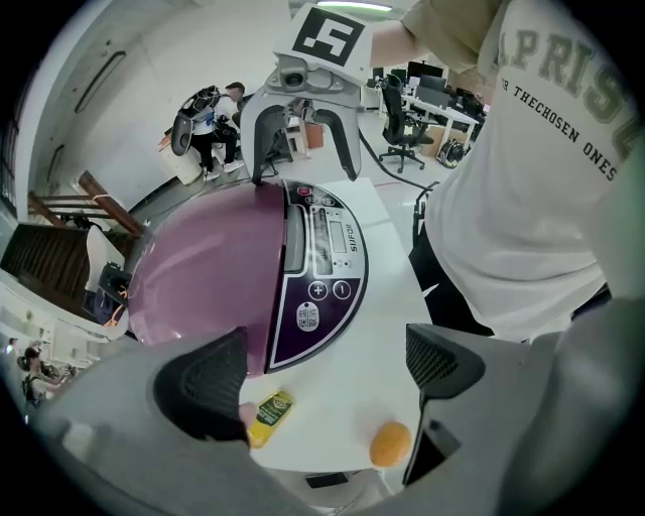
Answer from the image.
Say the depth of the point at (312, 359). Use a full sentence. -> In camera coordinates, the point at (312, 359) has a depth of 26.1 cm.
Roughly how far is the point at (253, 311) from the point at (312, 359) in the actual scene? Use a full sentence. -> As the crow flies, the point at (253, 311) to the point at (312, 359) is 23.3 cm.
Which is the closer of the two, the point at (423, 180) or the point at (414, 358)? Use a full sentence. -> Looking at the point at (423, 180) and the point at (414, 358), the camera sits closer to the point at (414, 358).
